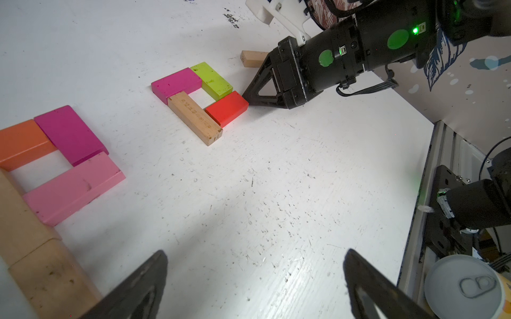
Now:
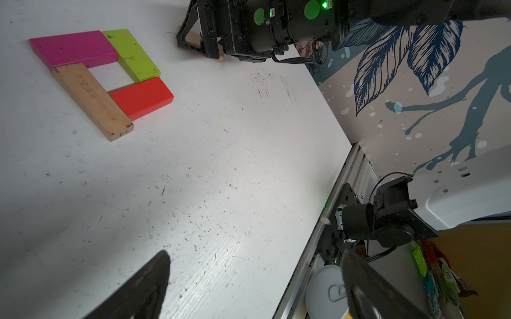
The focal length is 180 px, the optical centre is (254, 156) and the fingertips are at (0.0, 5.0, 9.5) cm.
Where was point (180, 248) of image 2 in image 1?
[276, 234]
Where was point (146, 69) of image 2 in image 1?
[222, 87]
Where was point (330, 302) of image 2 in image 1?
[467, 299]
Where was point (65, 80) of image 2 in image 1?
[176, 104]
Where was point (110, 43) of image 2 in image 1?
[196, 74]
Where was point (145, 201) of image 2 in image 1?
[240, 192]
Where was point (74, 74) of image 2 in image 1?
[180, 99]
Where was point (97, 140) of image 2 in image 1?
[198, 146]
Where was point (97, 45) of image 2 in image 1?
[189, 77]
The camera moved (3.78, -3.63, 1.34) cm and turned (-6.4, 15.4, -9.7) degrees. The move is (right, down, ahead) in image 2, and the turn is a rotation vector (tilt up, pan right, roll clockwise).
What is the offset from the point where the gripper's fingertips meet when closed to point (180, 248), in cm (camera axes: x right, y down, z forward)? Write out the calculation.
Same point in image 1: (276, 234)
Lens distortion: small
Without the rotation = (276, 234) rotated by (6.4, -15.4, 9.7) degrees = (216, 210)
Parallax in y = 210 − 248 = -38 px
Pixels from centre = 210 − 156 = 54 px
Depth = (focal length × move down − pixels from centre × move ahead) ÷ parallax = (180 × (-3.63) − 54 × 1.34) ÷ (-38) = (-653.4 − 72.36) ÷ (-38) = -725.76 ÷ (-38) = 19.1 cm
Right of the camera ≈ -7.9 cm
Down from the camera ≈ 9.2 cm
Offset = (right, down, depth) − fingertips = (-7.9, 9.2, 19.1) − (0.0, 5.0, 9.5) = (-7.9, 4.2, 9.6) cm
Would the fingertips close on that exact spot? no
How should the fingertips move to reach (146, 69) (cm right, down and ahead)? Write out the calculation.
Same point in image 1: (222, 87)
Lens distortion: small
Without the rotation = (222, 87) rotated by (6.4, -15.4, 9.7) degrees = (181, 46)
Parallax in x = 181 − 146 = 35 px
Pixels from centre = 181 − 254 = -73 px
Depth = (focal length × move right − pixels from centre × move ahead) ÷ parallax = (180 × 3.78 − (-73) × 1.34) ÷ 35 = (680.4 − (-97.82)) ÷ 35 = 778.22 ÷ 35 = 22.2 cm
Right of the camera ≈ -13.4 cm
Down from the camera ≈ -10.0 cm
Offset = (right, down, depth) − fingertips = (-13.4, -10.0, 22.2) − (0.0, 5.0, 9.5) = (-13.4, -15.0, 12.7) cm
Would the fingertips close on that exact spot? no
